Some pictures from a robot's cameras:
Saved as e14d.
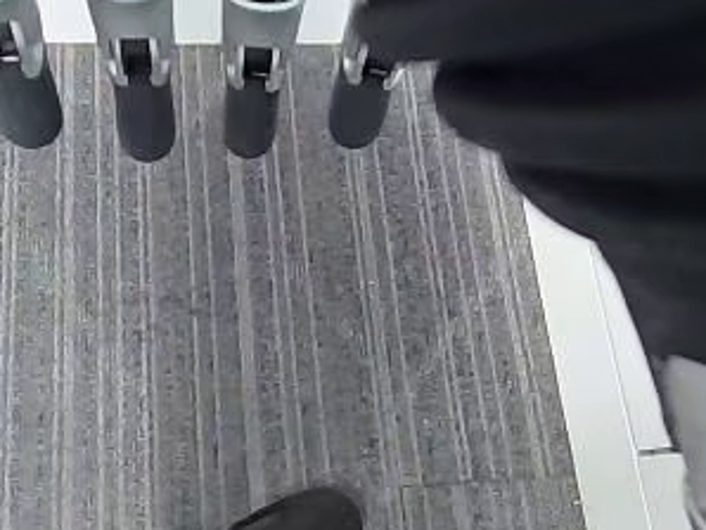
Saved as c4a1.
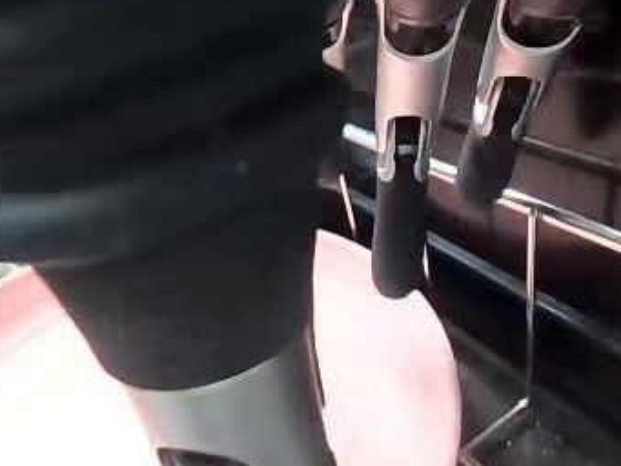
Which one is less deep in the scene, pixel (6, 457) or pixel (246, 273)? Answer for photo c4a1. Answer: pixel (246, 273)
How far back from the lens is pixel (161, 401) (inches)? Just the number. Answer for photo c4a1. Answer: 2.7
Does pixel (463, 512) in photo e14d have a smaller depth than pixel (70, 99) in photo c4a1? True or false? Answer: False
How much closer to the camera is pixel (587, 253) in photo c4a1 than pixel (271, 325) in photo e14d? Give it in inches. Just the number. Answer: 16.8
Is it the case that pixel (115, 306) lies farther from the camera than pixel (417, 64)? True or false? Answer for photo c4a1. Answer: False
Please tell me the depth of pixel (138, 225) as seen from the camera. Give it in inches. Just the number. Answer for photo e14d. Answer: 24.9
